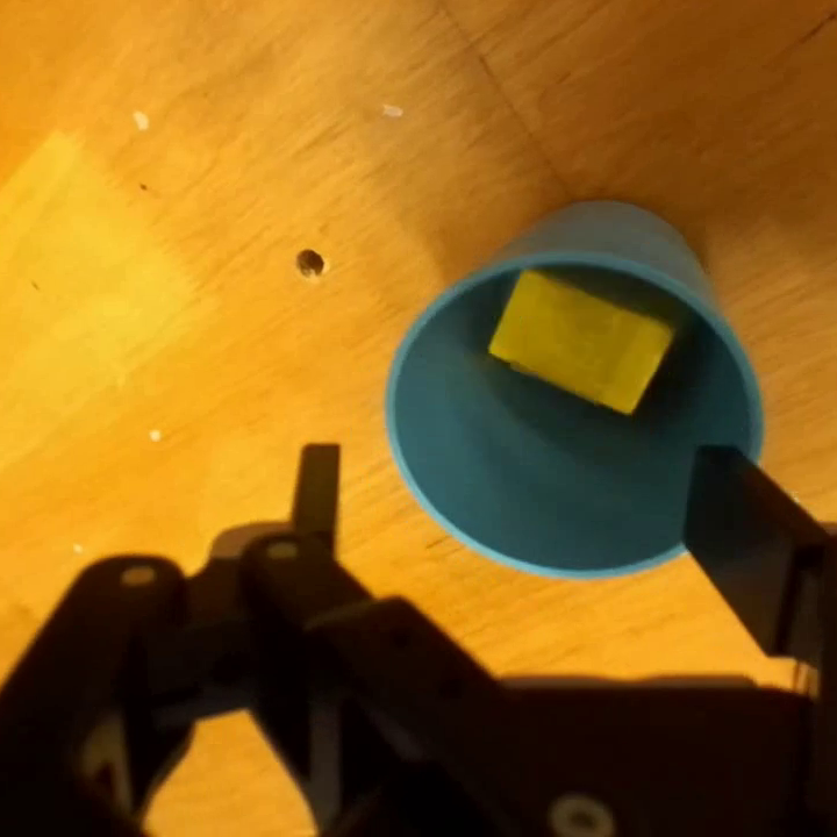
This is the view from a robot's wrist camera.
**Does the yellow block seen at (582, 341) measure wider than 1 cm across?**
Yes.

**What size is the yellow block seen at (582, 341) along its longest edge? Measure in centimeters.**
3.7 cm.

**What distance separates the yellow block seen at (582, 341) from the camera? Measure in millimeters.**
194 mm.

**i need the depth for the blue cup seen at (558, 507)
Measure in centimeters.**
20.1 cm.

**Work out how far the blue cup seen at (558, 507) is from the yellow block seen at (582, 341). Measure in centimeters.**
3.9 cm.

